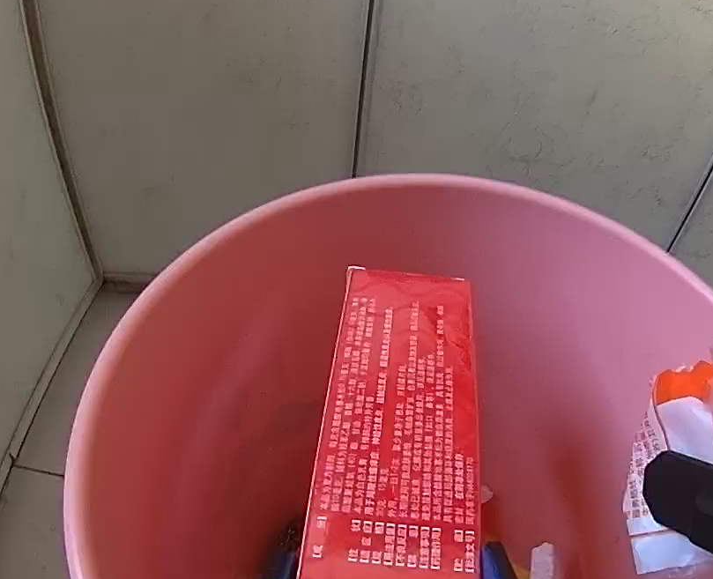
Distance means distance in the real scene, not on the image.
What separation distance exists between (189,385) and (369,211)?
89 mm

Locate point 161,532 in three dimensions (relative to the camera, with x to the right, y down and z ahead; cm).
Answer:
(-5.8, 6.7, 13.8)

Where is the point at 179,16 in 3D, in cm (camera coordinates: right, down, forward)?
(-18.0, -29.2, 49.3)

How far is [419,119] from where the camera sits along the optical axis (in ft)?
1.816

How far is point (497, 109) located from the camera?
532mm

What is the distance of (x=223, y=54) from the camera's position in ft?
1.715

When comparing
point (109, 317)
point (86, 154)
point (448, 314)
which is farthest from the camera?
point (109, 317)

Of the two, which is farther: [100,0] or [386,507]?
[100,0]

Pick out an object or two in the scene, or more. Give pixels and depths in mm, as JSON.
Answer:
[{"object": "pink bin", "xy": [148, 390], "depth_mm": 143}, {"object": "red box", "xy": [394, 495], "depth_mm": 115}]

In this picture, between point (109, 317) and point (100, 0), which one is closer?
point (100, 0)

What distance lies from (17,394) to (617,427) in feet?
2.154

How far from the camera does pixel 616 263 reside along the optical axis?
7.69 inches

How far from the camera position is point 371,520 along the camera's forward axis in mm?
110

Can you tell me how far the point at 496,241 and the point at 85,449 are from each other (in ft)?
0.539

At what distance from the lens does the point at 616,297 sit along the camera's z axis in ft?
0.651

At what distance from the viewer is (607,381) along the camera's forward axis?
0.695ft

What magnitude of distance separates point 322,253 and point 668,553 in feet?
0.491

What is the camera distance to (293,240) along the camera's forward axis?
18.9cm
